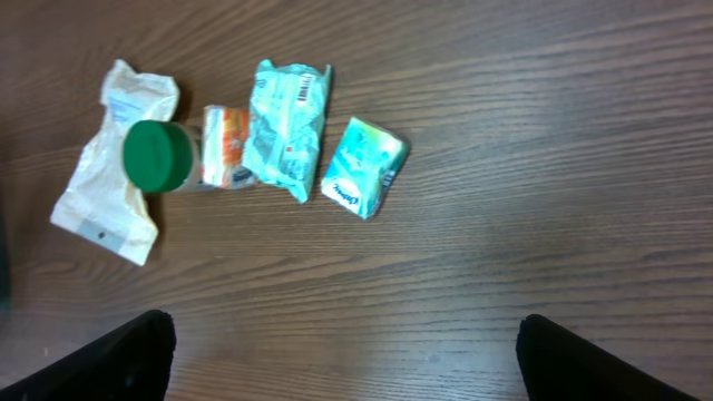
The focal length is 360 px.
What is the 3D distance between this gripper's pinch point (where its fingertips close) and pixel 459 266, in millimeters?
233

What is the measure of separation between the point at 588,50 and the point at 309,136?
0.761 ft

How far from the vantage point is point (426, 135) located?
31.3 cm

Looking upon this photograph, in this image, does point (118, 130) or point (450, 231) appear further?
point (118, 130)

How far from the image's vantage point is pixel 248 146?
336 millimetres

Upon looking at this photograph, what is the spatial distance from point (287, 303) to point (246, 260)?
0.067 metres

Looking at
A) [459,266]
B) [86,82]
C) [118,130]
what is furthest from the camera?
[86,82]

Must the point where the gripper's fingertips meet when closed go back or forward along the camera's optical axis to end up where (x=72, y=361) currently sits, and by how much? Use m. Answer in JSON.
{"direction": "back", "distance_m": 0.029}

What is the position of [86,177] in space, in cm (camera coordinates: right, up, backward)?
(-33.9, 2.7, -45.5)

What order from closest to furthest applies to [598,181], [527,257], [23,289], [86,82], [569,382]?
[569,382] → [598,181] → [527,257] → [86,82] → [23,289]

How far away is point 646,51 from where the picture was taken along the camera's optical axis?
0.825ft

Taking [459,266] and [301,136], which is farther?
[301,136]

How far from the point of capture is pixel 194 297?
16.87 inches

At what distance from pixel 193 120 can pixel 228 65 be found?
77 millimetres

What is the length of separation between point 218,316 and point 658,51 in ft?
1.538

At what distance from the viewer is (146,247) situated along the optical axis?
0.428 m

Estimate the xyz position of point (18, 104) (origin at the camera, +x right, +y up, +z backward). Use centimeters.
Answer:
(-50.9, 14.4, -54.5)

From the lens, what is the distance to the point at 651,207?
255 millimetres

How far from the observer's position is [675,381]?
0.836 feet

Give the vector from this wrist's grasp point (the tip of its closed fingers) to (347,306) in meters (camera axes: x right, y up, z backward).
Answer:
(-0.006, -0.070, -0.256)

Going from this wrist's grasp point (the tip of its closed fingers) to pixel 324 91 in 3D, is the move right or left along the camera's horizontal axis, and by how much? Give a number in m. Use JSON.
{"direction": "left", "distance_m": 0.026}

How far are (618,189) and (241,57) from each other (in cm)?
36.6

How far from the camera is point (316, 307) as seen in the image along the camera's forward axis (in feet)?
1.196

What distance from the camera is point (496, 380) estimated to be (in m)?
0.302

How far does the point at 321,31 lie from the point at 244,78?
9.8 centimetres

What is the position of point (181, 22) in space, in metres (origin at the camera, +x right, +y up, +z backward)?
(-0.199, 0.203, -0.413)

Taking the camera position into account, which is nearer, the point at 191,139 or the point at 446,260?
the point at 446,260
